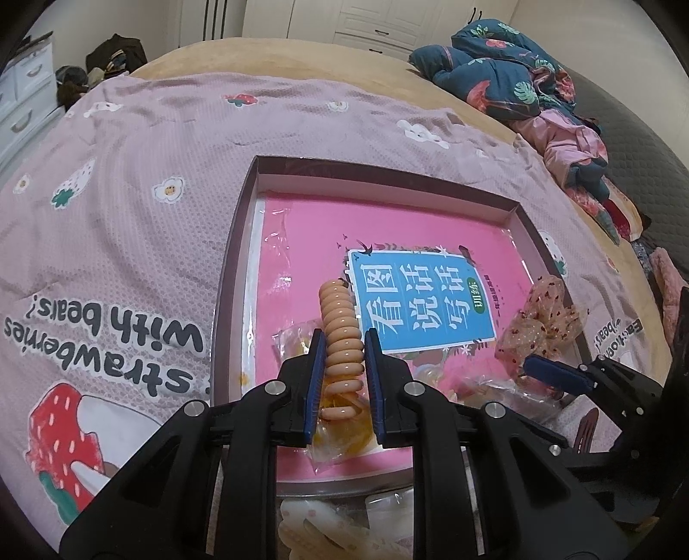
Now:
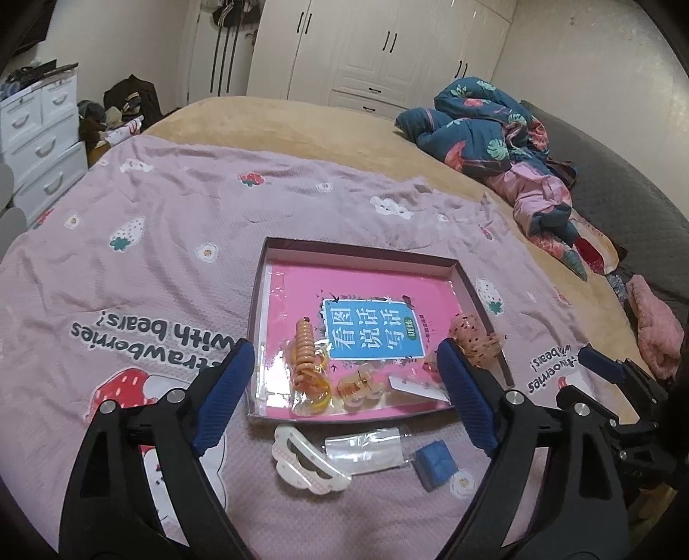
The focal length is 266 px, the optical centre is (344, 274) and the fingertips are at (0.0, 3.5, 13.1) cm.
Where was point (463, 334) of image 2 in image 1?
[546, 306]
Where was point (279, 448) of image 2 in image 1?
[292, 530]
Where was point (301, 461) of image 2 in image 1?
[333, 552]
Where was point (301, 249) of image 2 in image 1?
[311, 173]
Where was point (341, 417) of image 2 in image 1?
[390, 459]
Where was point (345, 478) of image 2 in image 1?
out of view
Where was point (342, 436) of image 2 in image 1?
[392, 490]
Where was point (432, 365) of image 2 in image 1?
[510, 352]
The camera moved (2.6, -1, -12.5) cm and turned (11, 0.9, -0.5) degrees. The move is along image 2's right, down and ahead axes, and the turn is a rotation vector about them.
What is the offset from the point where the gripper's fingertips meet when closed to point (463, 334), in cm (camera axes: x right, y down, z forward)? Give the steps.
In image 1: (546, 306)
Lens distortion: too large to triangulate
Depth: about 30.1 cm
Right of the camera: about 14.9 cm
Down from the camera: about 7.4 cm
Offset = (right, down, depth) - fingertips = (14.9, 7.4, 30.1) - (0.0, 3.5, 13.1) = (14.9, 3.9, 17.0) cm
Between the fingers? no
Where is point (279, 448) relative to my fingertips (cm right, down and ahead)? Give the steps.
In image 1: (292, 530)
Lens distortion: too large to triangulate
Depth: about 17.8 cm
Right of the camera: about -5.3 cm
Down from the camera: about 14.1 cm
Offset = (right, down, depth) - fingertips = (-5.3, 14.1, 17.8) - (0.0, 3.5, 13.1) = (-5.3, 10.6, 4.7) cm
Between the fingers? no
